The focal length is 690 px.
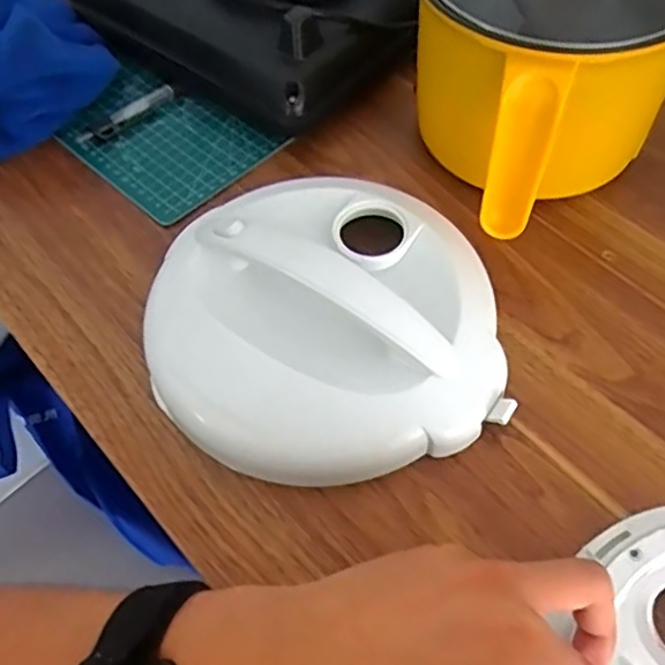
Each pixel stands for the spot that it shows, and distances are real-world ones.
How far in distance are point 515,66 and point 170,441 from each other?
0.894 ft

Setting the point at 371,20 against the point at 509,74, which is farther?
the point at 371,20

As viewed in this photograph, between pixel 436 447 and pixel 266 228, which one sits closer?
pixel 436 447

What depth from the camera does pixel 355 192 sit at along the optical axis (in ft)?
1.421

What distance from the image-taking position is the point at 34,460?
116.0 cm

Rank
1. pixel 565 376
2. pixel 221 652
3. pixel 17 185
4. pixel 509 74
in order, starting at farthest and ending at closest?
pixel 17 185
pixel 565 376
pixel 509 74
pixel 221 652

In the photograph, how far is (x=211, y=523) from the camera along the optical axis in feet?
1.157

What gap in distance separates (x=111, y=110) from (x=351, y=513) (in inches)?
14.34

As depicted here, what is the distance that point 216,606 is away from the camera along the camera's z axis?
0.842ft

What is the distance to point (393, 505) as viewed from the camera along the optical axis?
0.355 metres

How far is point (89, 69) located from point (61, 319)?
22.0 centimetres

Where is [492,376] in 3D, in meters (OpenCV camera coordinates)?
(0.086, 0.024, 0.370)

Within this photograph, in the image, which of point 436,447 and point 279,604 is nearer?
point 279,604

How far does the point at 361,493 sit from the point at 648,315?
20.5 centimetres

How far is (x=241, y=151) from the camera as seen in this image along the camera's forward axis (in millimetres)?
501

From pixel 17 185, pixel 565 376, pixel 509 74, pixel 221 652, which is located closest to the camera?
pixel 221 652

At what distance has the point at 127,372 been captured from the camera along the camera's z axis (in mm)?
404

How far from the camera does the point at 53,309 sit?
43.8 cm

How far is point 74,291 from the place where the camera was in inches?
17.31

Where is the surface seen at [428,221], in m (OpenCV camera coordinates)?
(0.060, -0.069, 0.424)

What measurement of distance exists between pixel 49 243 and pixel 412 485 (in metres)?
0.299

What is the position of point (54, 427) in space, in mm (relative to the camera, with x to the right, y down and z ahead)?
(-384, 132, 948)

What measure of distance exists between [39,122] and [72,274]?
0.146m
